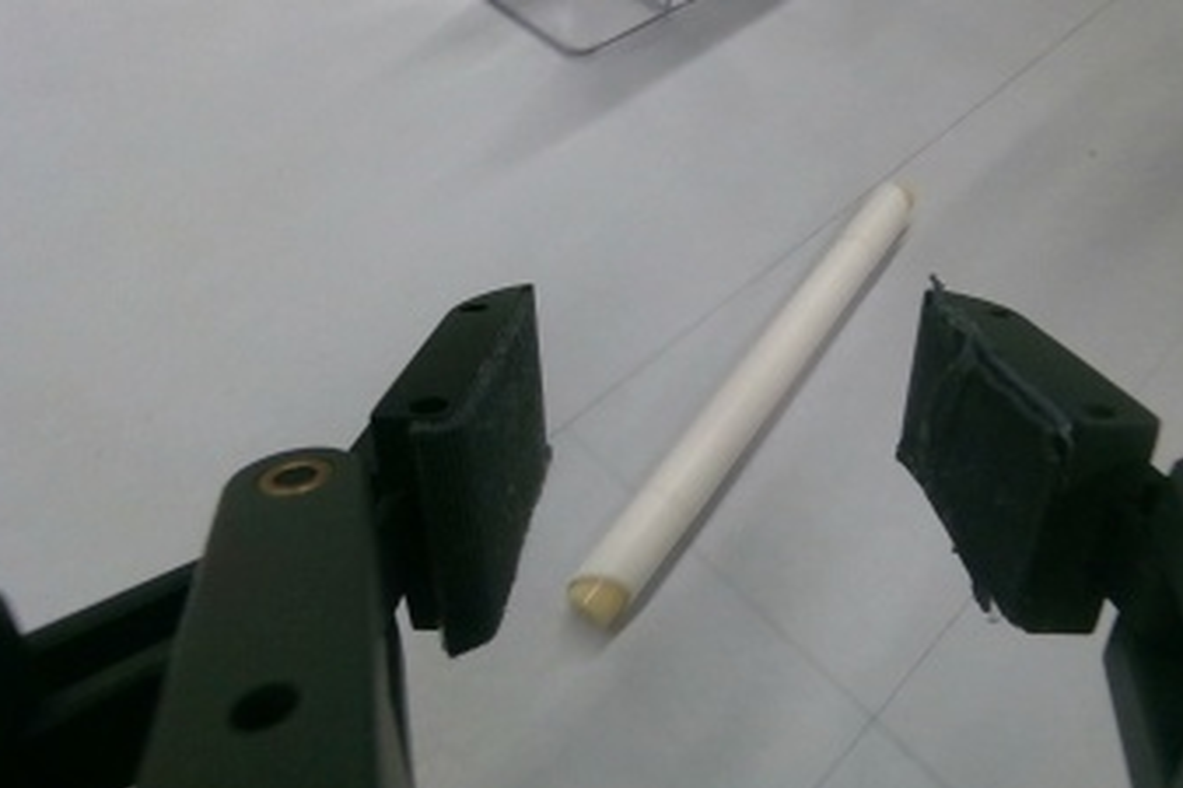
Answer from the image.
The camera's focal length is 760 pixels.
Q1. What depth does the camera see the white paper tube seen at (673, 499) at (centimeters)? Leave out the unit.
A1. 16

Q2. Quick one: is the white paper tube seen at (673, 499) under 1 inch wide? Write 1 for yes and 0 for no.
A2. 1

